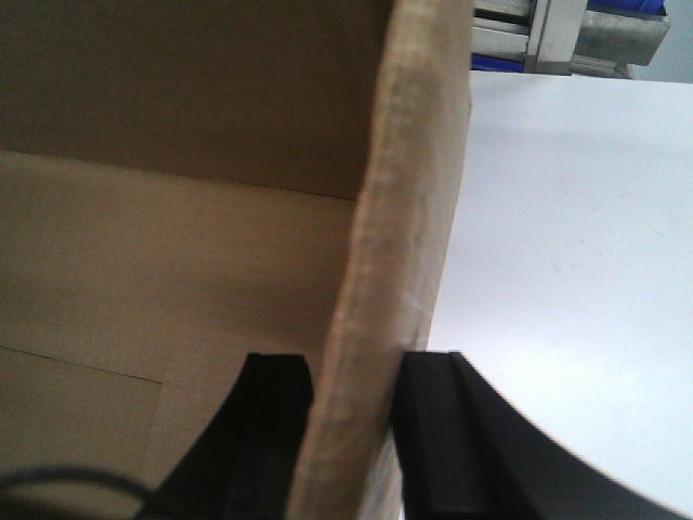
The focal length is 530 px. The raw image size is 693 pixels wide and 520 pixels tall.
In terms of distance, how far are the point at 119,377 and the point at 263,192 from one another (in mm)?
147

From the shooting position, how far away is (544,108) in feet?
1.96

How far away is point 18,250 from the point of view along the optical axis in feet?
1.20

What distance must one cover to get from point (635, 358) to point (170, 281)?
39.8 centimetres

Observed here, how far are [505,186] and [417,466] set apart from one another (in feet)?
1.68

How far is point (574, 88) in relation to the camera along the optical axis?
1.975ft

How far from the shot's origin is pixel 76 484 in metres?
0.31

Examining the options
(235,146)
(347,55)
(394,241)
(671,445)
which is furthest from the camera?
(671,445)

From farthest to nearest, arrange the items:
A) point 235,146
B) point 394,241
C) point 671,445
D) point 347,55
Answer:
point 671,445 → point 235,146 → point 347,55 → point 394,241

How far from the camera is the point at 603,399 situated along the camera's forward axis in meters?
0.47

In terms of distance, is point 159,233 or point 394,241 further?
point 159,233

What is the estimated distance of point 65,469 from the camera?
1.062ft

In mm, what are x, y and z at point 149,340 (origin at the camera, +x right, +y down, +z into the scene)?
(-123, 62, 339)

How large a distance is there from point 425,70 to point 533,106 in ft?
1.88

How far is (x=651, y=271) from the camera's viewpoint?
0.51 metres

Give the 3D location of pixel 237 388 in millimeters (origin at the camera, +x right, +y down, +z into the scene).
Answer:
(-20, 27, 99)

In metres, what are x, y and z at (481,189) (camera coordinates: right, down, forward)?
(0.142, -0.056, 0.563)

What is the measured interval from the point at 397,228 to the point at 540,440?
0.118 ft

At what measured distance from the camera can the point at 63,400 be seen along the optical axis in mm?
338

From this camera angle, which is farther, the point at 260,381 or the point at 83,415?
the point at 83,415

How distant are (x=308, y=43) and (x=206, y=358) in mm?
227

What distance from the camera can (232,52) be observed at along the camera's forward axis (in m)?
0.18

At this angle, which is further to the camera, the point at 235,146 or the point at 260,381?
the point at 235,146
